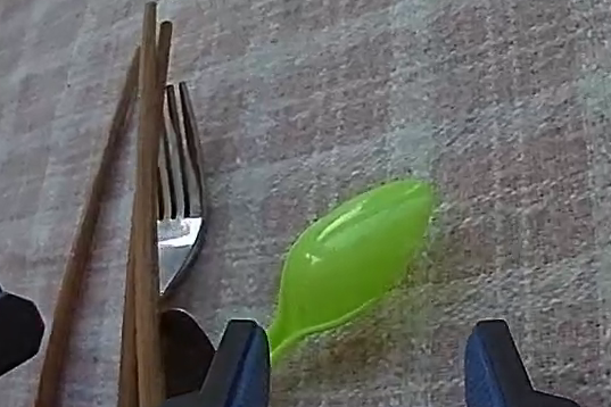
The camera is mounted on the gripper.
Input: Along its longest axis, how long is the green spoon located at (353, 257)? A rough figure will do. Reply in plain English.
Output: Maybe 4 cm.
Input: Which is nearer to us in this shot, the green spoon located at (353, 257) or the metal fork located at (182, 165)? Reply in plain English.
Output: It's the green spoon.
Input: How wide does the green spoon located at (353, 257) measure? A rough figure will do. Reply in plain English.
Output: Looks like 2 cm.
